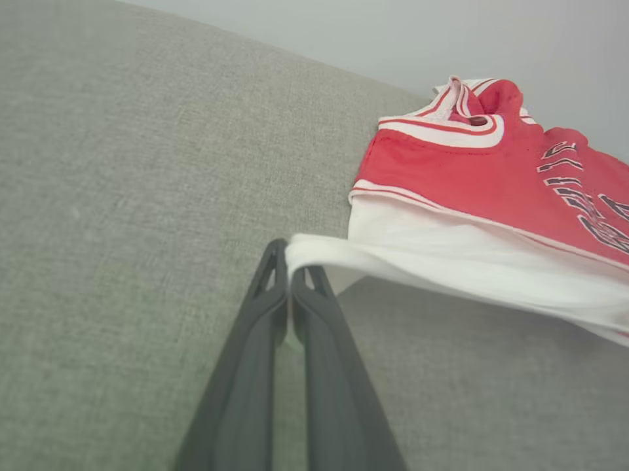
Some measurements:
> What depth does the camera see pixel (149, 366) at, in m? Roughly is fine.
0.11 metres
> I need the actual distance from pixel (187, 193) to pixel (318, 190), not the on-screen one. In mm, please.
71 millimetres
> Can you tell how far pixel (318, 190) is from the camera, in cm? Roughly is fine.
18 centimetres
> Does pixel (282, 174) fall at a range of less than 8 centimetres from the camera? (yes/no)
No
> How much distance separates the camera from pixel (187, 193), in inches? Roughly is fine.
6 inches
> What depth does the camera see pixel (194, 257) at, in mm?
138 millimetres
